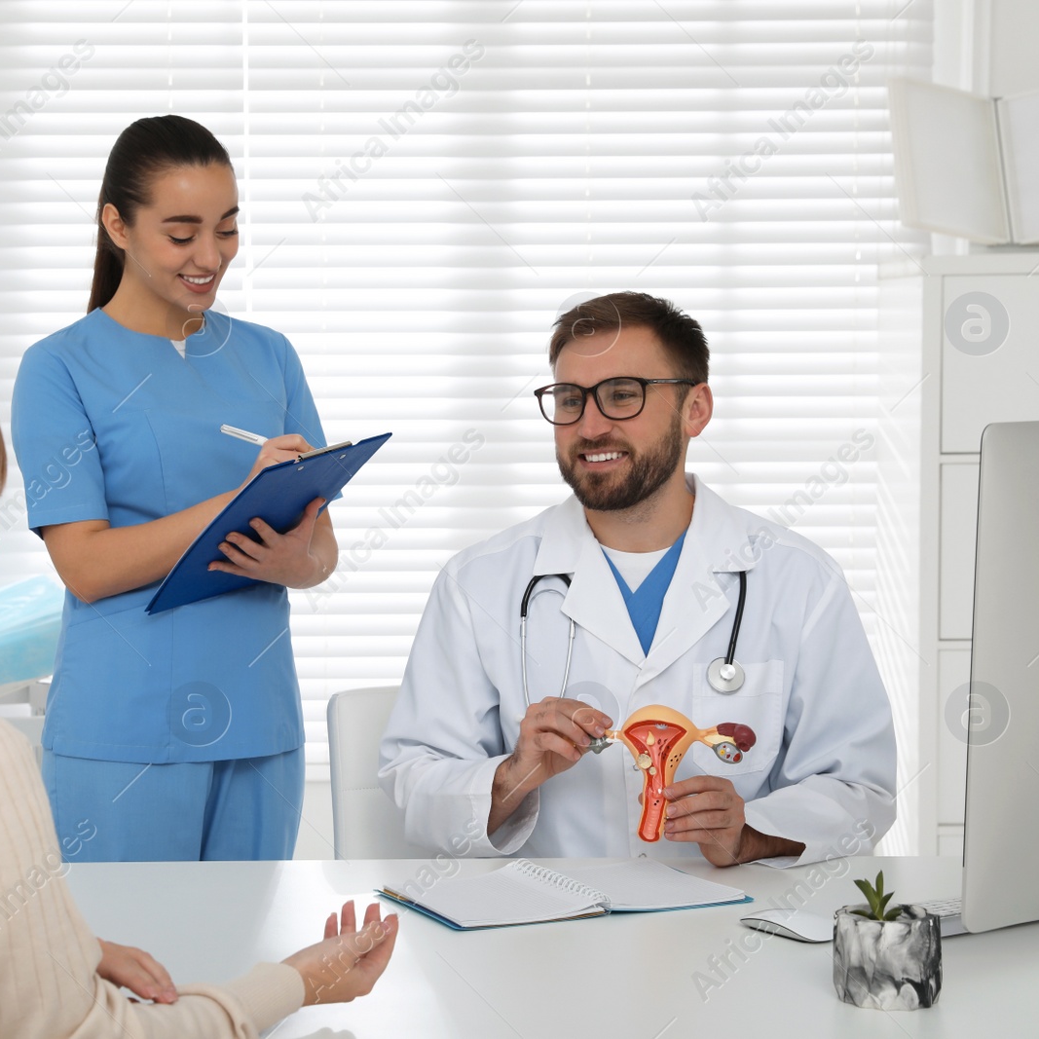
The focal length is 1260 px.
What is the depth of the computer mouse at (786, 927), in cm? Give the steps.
Edge pixels: (740, 918), (833, 936)
Actual span ≈ 10.1 cm
Span in the image = sqrt((833 - 740)^2 + (936 - 918)^2) = 95 px
Distance from the camera = focal length * actual span / span in the image = 1260 * 10.1 / 95 = 134.0 cm
